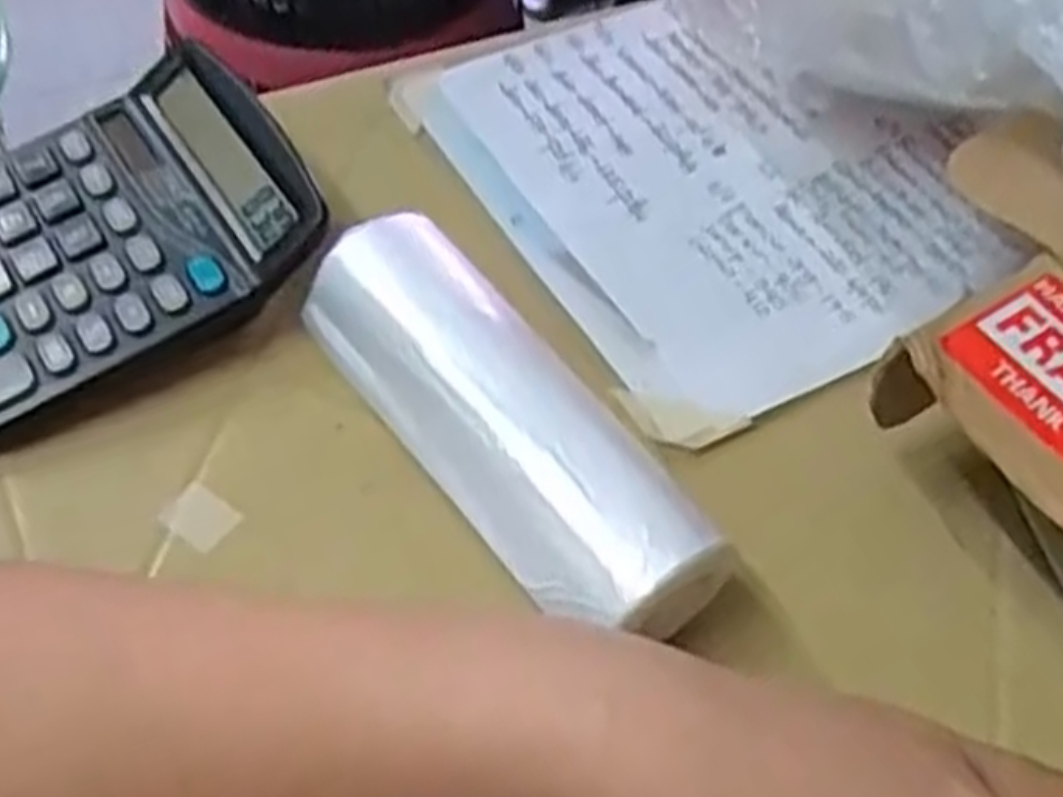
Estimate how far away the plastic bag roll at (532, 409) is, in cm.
36.0
